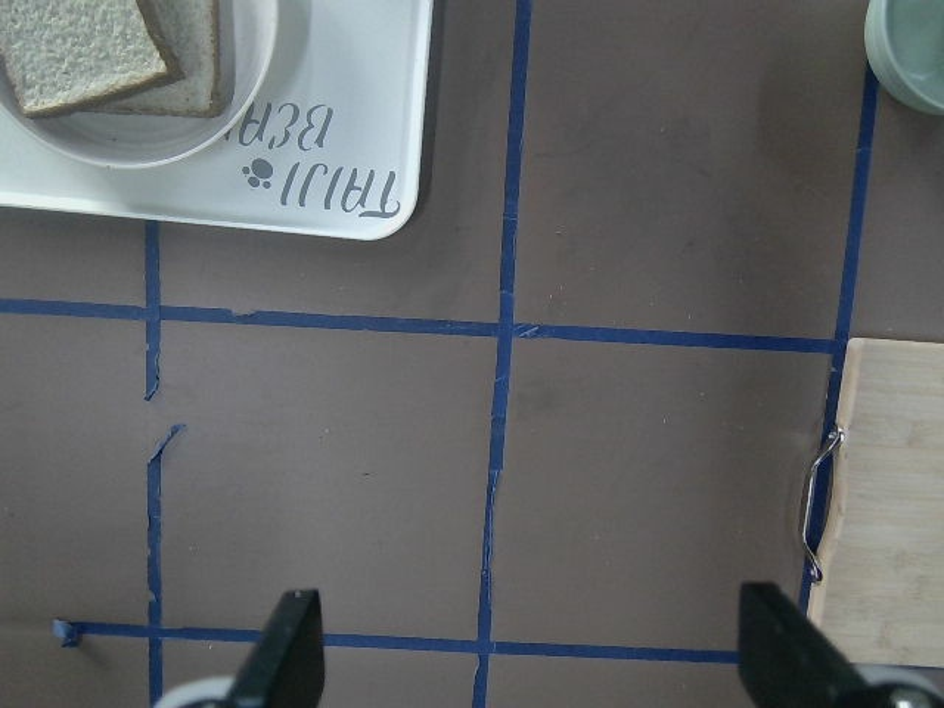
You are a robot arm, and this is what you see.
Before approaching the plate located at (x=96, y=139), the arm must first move 26.6cm left and 16.7cm up.
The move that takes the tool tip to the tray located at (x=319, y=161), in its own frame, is 11.8cm left, 15.3cm up and 32.0cm forward.
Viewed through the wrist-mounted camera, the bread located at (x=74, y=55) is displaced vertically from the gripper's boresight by 21.4cm up.
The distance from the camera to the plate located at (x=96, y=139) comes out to 45.7cm.
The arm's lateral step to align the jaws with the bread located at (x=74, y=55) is 26.3cm left.
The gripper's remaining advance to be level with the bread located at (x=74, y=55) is 29.0cm.
